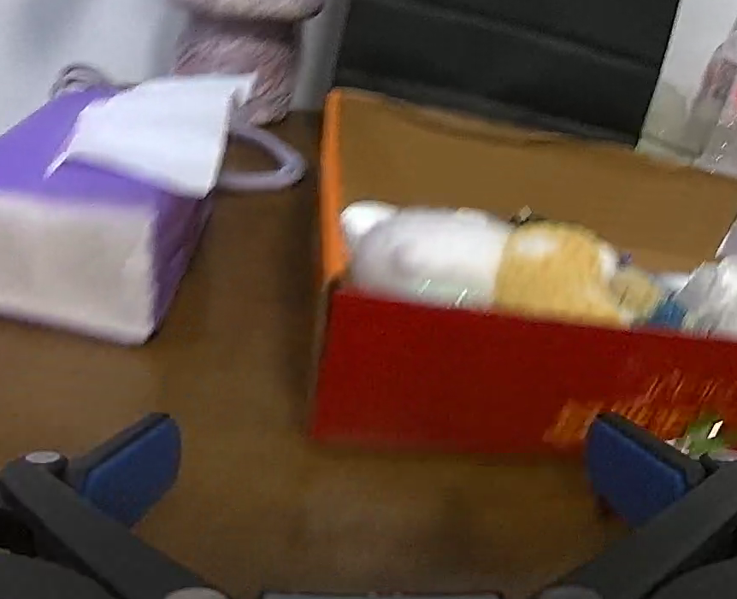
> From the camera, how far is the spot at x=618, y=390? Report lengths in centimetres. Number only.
21.7
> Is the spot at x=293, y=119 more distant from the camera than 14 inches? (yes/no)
yes
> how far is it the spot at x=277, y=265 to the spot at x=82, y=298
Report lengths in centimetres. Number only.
11.6
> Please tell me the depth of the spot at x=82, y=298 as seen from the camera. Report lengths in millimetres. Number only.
244
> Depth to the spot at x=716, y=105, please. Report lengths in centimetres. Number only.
53.5
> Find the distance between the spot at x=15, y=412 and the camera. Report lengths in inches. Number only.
8.3
